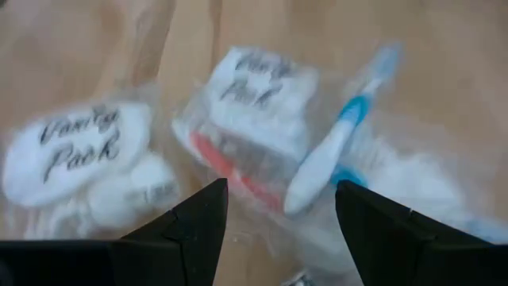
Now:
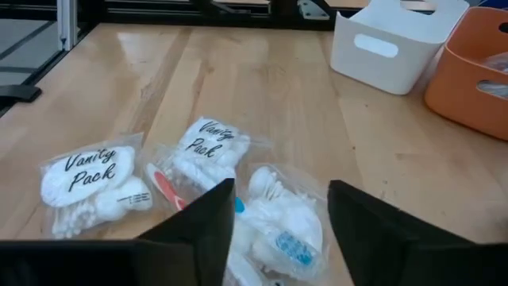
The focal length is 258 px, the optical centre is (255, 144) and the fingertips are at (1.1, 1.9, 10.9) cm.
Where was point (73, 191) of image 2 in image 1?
[52, 180]
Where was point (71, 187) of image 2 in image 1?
[48, 174]
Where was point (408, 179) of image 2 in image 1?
out of view
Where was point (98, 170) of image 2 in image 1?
[92, 145]
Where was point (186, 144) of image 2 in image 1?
[218, 93]
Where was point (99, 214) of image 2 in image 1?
[96, 219]
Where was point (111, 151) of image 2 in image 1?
[113, 112]
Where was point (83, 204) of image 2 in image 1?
[69, 203]
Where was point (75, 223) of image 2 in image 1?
[58, 233]
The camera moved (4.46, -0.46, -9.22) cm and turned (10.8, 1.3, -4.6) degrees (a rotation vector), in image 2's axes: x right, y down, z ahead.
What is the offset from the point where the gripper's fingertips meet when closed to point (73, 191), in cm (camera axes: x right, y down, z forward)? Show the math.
In image 1: (52, 180)
Lens distortion: small
With the camera's turn undone = (52, 180) rotated by (-10.8, -1.3, 4.6) degrees = (30, 215)
Shift in x = 30 - 73 = -43 px
Pixels from centre = 30 - 255 = -225 px
Depth = (focal length * move right - pixels from centre * move ahead) / shift = (258 * 4.46 - (-225) * (-9.22)) / (-43) = (1150.68 - 2074.5) / (-43) = -923.82 / (-43) = 21.5 cm
Right of the camera ≈ -15.4 cm
Down from the camera ≈ 3.9 cm
From the fingertips = (right, down, depth) - fingertips = (-15.4, 3.9, 21.5) - (1.1, 1.9, 10.9) = (-16.5, 2.0, 10.6) cm
Would the fingertips close on that exact spot? no
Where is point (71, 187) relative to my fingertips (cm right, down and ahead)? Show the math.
In image 1: (48, 174)
Lens distortion: small
With the camera's turn undone = (48, 174) rotated by (-10.8, -1.3, 4.6) degrees = (27, 208)
Shift in x = 27 - 71 = -44 px
Pixels from centre = 27 - 255 = -228 px
Depth = (focal length * move right - pixels from centre * move ahead) / shift = (258 * 4.46 - (-228) * (-9.22)) / (-44) = (1150.68 - 2102.16) / (-44) = -951.48 / (-44) = 21.6 cm
Right of the camera ≈ -15.6 cm
Down from the camera ≈ 3.6 cm
From the fingertips = (right, down, depth) - fingertips = (-15.6, 3.6, 21.6) - (1.1, 1.9, 10.9) = (-16.7, 1.7, 10.7) cm
Would the fingertips close on that exact spot? no
